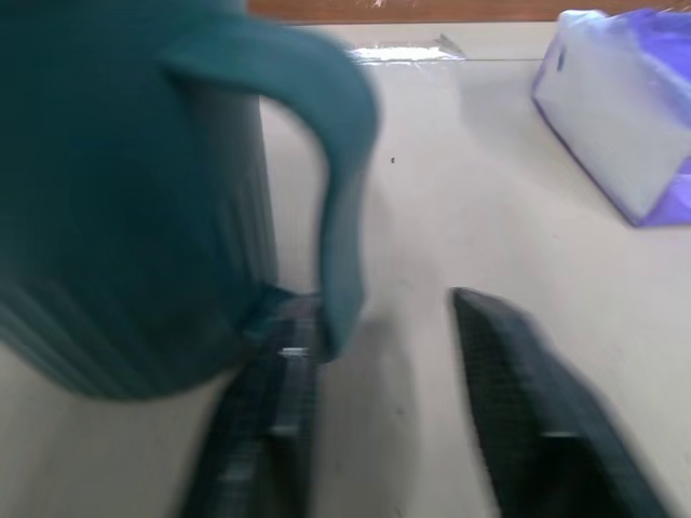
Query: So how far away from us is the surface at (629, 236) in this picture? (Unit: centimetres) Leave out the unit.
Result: 16.7
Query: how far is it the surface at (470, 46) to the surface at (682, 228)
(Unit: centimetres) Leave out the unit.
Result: 18.5
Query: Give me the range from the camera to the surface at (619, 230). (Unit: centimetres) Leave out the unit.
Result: 16.9
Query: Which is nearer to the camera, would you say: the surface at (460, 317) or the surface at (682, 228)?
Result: surface at (460, 317)
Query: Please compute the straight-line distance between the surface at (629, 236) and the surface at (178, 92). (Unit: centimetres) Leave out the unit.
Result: 17.4
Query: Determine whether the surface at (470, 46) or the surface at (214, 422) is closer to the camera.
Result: surface at (214, 422)
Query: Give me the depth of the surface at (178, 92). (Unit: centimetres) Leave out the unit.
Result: 6.2
